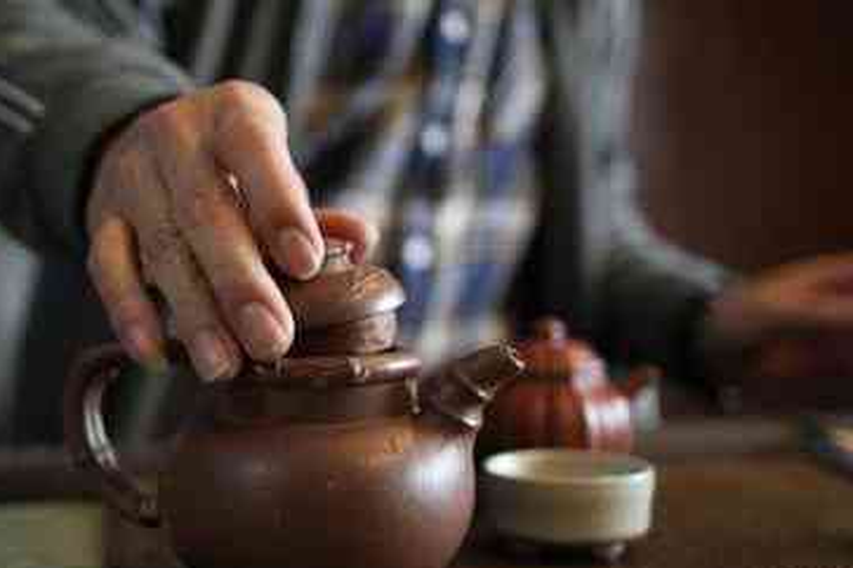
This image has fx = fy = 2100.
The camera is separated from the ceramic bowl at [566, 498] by 0.960 m.
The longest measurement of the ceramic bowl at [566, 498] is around 0.079 m.
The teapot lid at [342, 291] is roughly 0.046 m across.
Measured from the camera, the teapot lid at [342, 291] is 0.857 m away.
